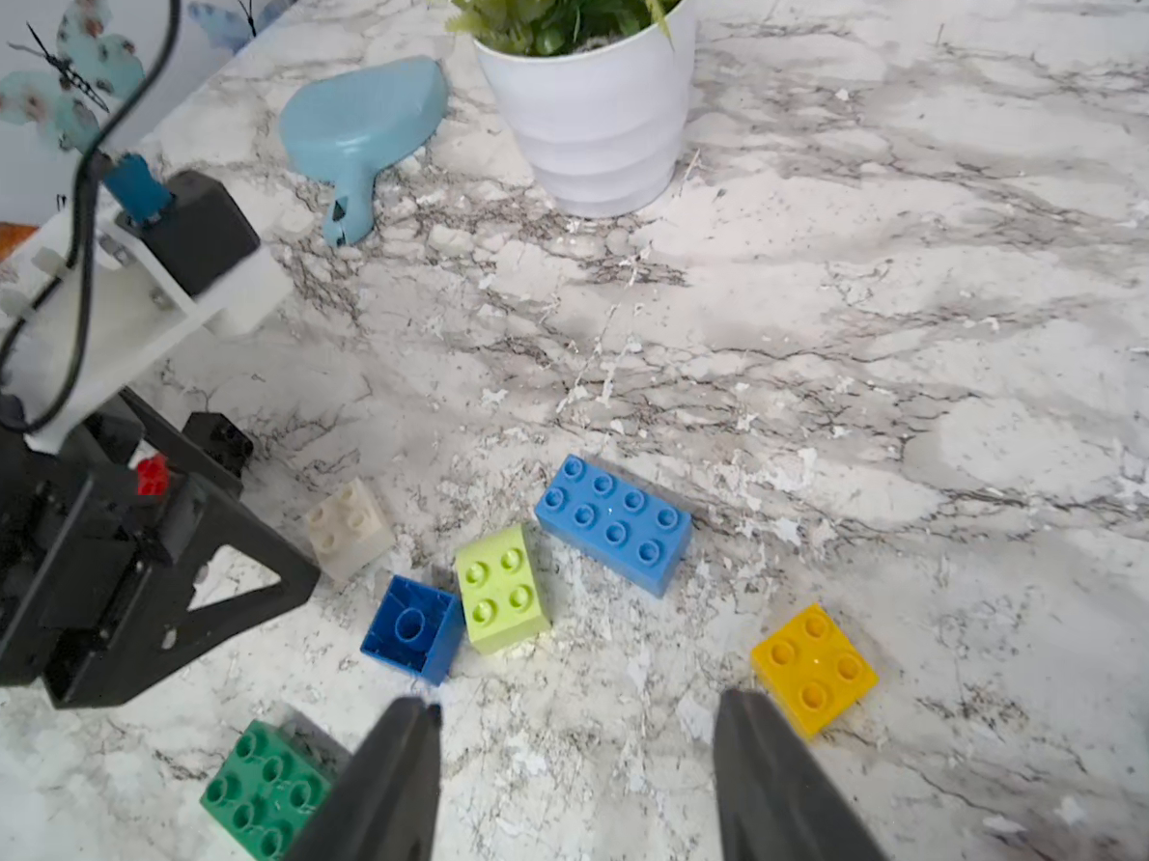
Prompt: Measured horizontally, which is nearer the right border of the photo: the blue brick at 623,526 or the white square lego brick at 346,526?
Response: The blue brick.

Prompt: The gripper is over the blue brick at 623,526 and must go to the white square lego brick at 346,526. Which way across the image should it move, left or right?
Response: Left.

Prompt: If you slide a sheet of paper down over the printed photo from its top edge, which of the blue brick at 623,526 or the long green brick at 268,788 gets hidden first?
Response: The blue brick.

